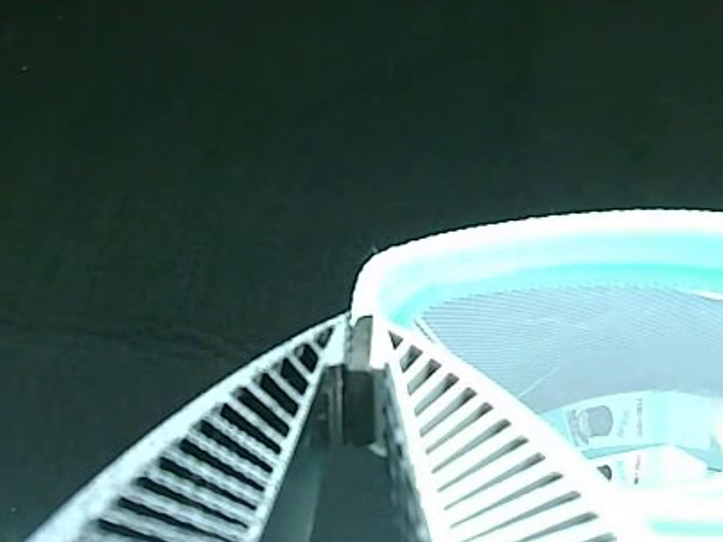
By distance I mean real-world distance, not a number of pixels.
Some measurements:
The distance of the point at 566,535 from the point at 522,34 is about 15.4 in.
The point at 522,34 is more remote from the camera than the point at 205,417 by 13.0 in.
Taking the point at 399,384 as the reference, the point at 435,56 is farther away by 13.0 in.
Seen from the camera, the point at 566,101 lies at a depth of 16.2 in.
In camera coordinates, the point at 566,535 has a depth of 3.5 in.
